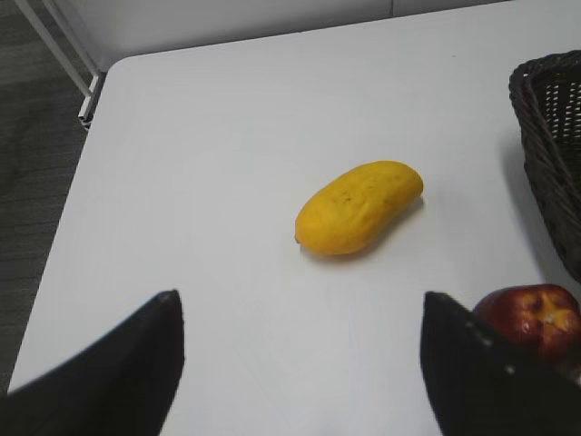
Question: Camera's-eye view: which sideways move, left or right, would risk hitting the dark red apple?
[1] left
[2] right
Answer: [2] right

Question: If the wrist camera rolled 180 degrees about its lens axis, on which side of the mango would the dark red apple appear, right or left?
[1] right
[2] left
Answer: [2] left

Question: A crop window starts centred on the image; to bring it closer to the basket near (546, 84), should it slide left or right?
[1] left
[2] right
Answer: [2] right

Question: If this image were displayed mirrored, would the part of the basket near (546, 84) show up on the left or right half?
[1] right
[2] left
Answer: [2] left

